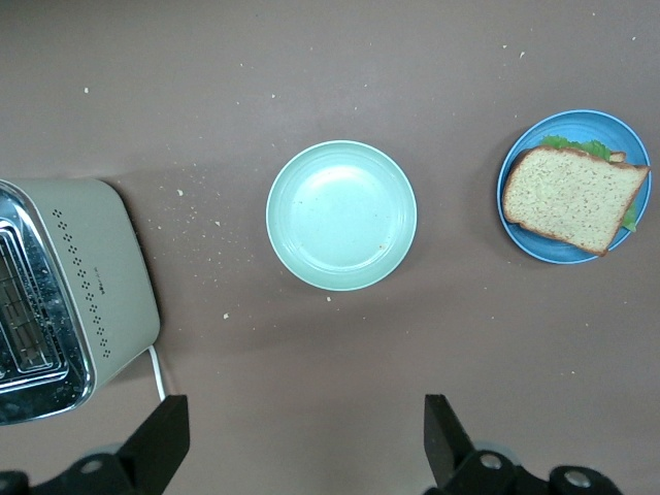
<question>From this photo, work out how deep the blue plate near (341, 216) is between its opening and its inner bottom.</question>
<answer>1.8 cm</answer>
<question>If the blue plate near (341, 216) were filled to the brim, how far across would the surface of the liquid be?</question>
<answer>18.5 cm</answer>
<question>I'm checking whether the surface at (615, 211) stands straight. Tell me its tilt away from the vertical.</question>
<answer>73°</answer>
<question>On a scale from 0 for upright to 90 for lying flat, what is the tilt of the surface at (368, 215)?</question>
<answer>88°</answer>
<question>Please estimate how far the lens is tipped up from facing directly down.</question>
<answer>10°</answer>
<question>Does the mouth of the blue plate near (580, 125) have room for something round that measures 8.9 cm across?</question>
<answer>Yes</answer>
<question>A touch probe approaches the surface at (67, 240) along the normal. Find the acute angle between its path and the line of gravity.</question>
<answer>89°</answer>
